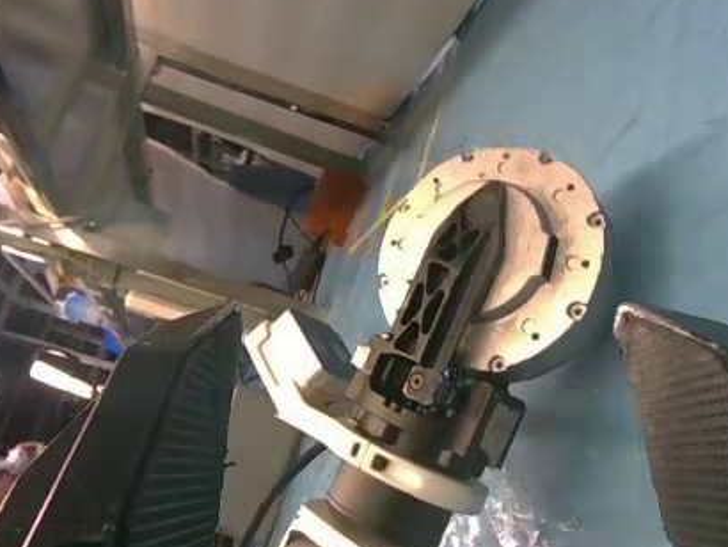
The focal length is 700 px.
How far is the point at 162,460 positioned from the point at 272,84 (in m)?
1.019

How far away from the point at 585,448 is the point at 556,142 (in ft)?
0.765

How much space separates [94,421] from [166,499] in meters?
0.011

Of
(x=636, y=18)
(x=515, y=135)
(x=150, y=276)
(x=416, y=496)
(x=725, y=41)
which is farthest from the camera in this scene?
(x=150, y=276)

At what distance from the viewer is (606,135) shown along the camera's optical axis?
0.404 metres

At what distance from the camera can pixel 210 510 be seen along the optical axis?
84mm

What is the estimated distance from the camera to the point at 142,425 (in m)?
0.068

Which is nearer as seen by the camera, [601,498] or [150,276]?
[601,498]

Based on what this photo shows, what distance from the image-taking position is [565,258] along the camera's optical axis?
268 millimetres

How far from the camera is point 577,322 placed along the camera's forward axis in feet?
0.865

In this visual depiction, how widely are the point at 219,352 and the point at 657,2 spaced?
39.6 cm

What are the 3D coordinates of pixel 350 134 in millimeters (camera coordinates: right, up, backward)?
(-21, 221, -1099)

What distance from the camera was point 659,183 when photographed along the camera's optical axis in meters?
0.336

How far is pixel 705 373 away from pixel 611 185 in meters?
0.318

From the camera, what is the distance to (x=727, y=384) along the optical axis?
77mm

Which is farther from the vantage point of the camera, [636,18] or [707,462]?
[636,18]

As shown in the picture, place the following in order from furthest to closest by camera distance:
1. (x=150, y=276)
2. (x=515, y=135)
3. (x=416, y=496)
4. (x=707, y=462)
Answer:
(x=150, y=276)
(x=515, y=135)
(x=416, y=496)
(x=707, y=462)

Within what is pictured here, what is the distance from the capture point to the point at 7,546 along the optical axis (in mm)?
60

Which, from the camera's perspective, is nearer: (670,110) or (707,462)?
(707,462)

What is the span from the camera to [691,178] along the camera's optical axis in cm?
31.6

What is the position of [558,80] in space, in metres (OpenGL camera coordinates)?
(0.141, 0.140, -0.504)

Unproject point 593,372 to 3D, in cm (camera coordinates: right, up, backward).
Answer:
(10.3, -4.4, -31.8)
